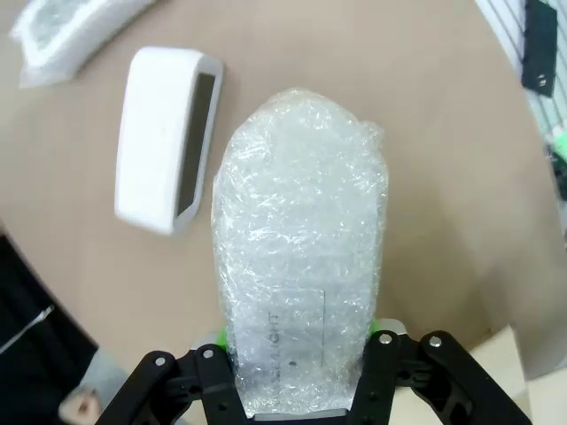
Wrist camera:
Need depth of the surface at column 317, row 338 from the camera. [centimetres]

Around 10.0 centimetres.

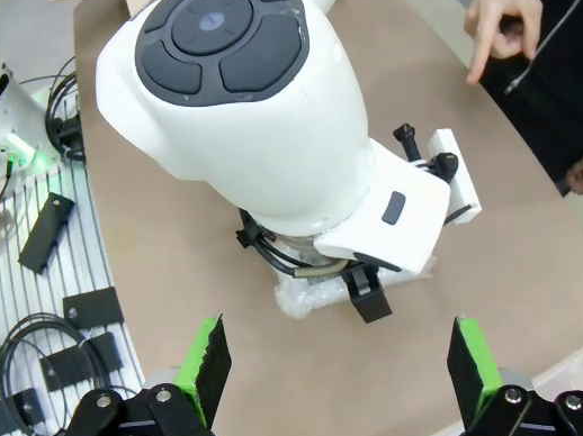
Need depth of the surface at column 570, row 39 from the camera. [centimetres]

Around 47.2 centimetres.

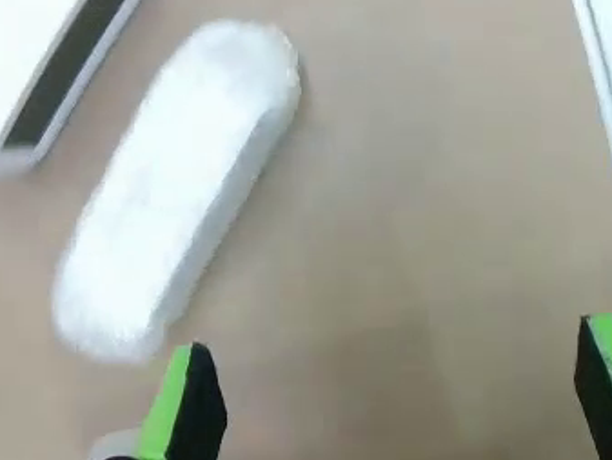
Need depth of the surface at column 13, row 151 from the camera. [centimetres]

Around 32.2 centimetres.

